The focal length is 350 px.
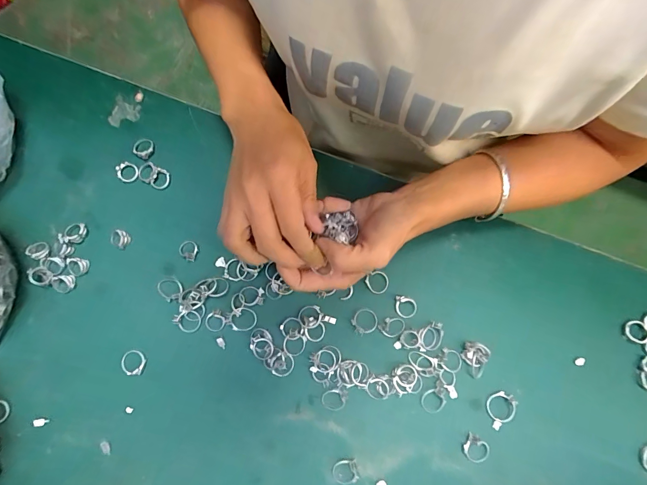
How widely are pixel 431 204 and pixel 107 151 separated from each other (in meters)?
0.328

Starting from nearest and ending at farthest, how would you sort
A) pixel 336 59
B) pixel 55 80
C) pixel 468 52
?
pixel 468 52 → pixel 336 59 → pixel 55 80

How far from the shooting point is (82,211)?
0.353m

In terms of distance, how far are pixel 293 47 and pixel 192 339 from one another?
0.862ft

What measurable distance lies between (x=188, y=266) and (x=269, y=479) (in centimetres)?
20.6

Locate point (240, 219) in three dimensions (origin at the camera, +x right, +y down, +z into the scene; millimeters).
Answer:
(-58, -16, 245)

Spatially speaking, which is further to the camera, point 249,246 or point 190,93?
point 190,93

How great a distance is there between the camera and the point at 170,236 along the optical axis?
35.0 centimetres

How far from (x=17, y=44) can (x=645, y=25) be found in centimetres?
54.9

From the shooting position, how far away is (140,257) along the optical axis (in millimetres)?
344

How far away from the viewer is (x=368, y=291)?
34.2cm

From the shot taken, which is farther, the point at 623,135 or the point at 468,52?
the point at 623,135

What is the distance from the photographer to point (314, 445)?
0.315 meters

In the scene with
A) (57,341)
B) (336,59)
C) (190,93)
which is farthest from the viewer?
(190,93)

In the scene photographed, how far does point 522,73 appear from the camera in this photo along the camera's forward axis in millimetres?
198

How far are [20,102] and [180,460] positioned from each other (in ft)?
1.315

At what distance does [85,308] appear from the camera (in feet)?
1.102

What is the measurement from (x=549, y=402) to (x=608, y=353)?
76mm

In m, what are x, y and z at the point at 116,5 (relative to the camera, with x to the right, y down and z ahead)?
(-0.763, -0.876, 1.295)

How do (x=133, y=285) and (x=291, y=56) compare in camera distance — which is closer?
(x=291, y=56)

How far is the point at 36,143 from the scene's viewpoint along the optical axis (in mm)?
371

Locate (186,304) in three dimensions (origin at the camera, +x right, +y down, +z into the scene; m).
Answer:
(-0.128, 0.058, 0.328)

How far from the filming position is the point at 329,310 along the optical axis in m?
0.337
